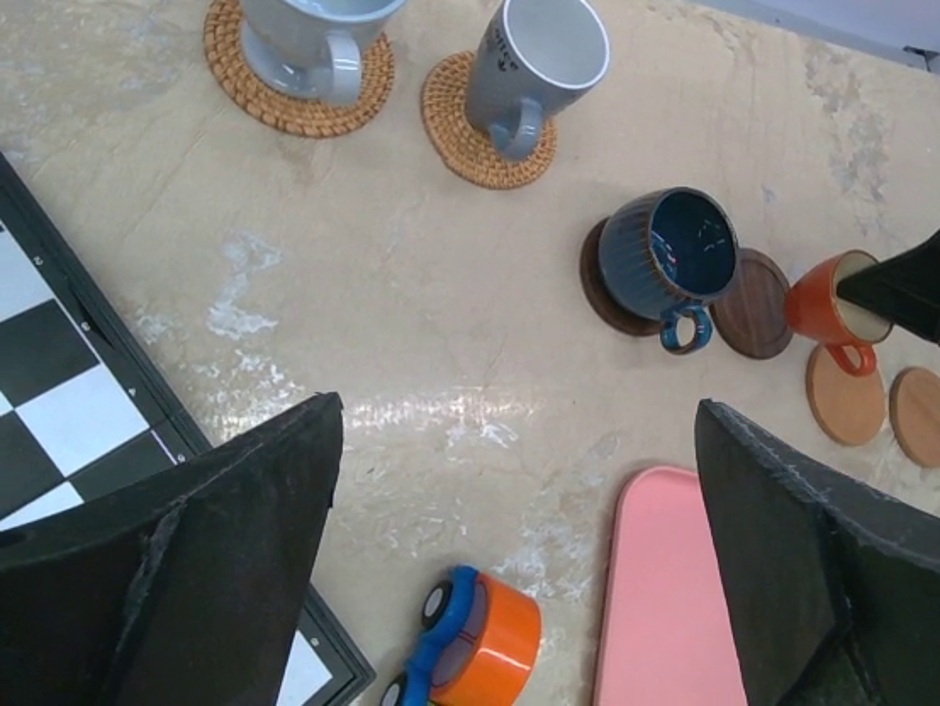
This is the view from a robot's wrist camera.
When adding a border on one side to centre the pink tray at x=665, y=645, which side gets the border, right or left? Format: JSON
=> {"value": "right"}
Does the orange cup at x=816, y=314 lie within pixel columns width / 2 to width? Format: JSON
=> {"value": "yes"}
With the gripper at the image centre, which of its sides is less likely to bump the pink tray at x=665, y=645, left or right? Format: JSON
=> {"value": "left"}
